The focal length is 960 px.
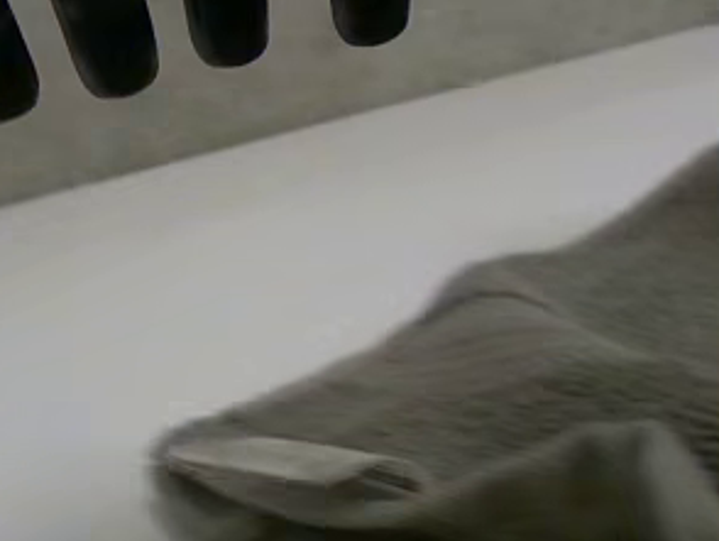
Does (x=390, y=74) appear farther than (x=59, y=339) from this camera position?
Yes

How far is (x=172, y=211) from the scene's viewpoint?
0.601 metres

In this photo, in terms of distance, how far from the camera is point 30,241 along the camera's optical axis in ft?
1.904

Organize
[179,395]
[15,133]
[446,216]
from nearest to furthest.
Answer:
[179,395], [446,216], [15,133]

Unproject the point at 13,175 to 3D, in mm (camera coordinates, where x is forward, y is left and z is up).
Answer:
(667, 233, 63)

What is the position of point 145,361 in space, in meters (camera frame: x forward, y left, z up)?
(0.395, 0.087, -0.037)

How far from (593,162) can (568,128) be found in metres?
0.087

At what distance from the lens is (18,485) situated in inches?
12.35

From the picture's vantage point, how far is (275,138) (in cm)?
75.2

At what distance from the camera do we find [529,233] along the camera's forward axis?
479 mm

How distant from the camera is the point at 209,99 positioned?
725 millimetres

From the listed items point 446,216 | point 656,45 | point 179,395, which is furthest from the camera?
point 656,45

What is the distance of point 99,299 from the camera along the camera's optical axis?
47.1 centimetres

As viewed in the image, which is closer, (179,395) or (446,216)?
(179,395)

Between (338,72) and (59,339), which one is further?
(338,72)

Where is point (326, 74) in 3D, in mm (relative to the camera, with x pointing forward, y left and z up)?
(768, 25, 151)

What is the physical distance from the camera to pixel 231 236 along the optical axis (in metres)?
0.536

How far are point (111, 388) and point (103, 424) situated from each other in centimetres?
3.0

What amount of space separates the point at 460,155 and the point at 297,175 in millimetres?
108

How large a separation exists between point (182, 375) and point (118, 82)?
0.218 m

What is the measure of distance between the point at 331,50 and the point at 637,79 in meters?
0.247

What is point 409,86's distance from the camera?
80.9 centimetres

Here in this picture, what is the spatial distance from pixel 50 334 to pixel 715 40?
0.698 meters
